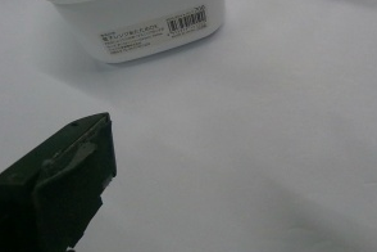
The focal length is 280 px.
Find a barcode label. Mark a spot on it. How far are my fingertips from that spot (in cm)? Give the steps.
Where the fingertips would meet: pixel (247, 121), depth: about 11.2 cm
Barcode label: pixel (152, 31), depth: about 17.6 cm
Ahead = object depth - fingertip depth = 17.6 - 11.2 = 6.4 cm
Right of the fingertips: about -5.5 cm
Down from the fingertips: about -5.3 cm
Total distance = sqrt(ahead^2 + right^2 + down^2) = sqrt(6.4^2 + (-5.5)^2 + (-5.3)^2) = 10.0 cm
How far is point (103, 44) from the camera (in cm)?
17.5
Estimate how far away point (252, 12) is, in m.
0.222
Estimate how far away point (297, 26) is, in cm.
20.8
